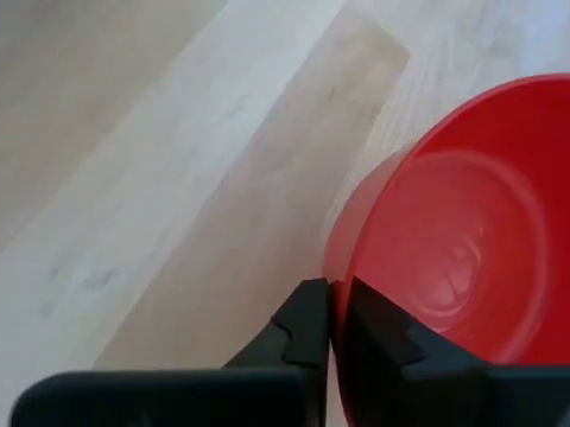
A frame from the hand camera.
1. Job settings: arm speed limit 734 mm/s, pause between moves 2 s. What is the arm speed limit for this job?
734 mm/s
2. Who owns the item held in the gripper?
The photo can't show that.
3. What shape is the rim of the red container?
It's curved and rounded.
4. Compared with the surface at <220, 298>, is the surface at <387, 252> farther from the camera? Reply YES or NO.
NO
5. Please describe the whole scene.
A black gripper is holding the rim of a red, open container on the right side of the view. Behind it is a pale wood-look surface with plank-like patches in light and tan tones. The picture is somewhat blurry.
